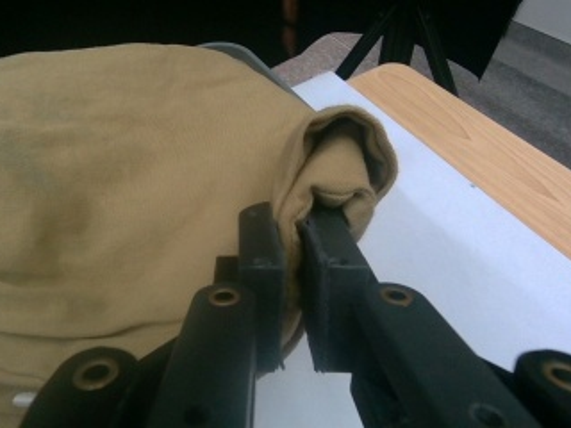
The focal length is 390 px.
The z-distance from the camera to pixel (486, 280) is 28.4 cm.
Checking pixel (484, 16) against pixel (529, 339), the one with less depth is pixel (529, 339).
Measured from the camera, pixel (322, 56) is 155.9 cm away.
In this image, pixel (564, 152) is behind pixel (489, 293) by roughly 94.8 cm.
The actual distance between pixel (486, 280) and pixel (489, 293) is close to 1.0 cm.
Measured in 3D, the distance from pixel (322, 56) to pixel (484, 16) is 59.7 cm.
By my estimate, pixel (306, 395) is 23.9 cm from the camera.
